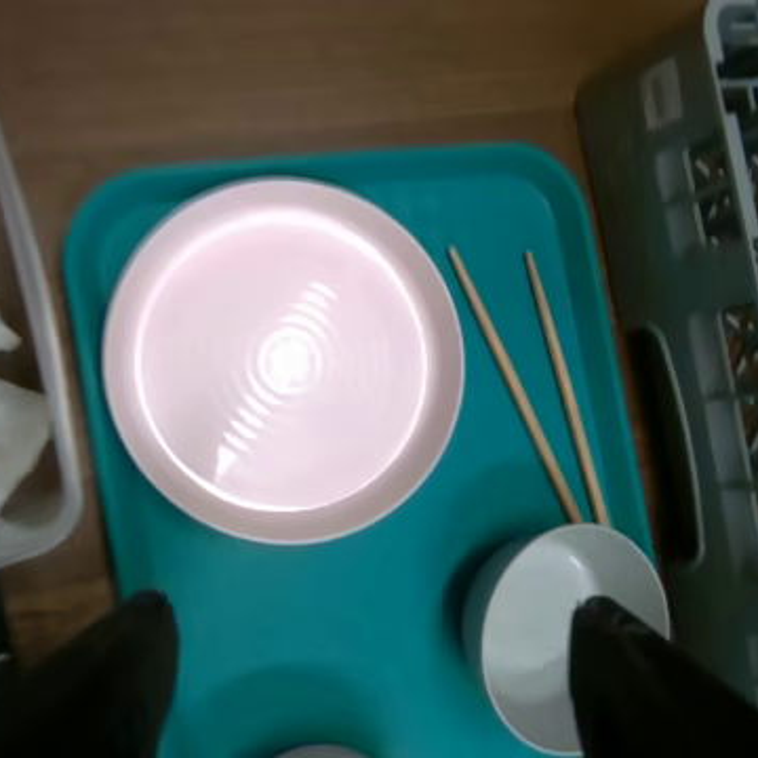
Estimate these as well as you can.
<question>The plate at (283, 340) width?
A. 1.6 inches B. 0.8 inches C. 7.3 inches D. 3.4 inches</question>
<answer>C. 7.3 inches</answer>
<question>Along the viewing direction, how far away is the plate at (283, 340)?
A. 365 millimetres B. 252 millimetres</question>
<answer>A. 365 millimetres</answer>
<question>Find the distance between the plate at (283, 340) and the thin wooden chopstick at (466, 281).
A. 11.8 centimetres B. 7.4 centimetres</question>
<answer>A. 11.8 centimetres</answer>
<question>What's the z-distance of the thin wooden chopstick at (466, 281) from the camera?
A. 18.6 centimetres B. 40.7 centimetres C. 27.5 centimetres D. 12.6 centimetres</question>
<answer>B. 40.7 centimetres</answer>
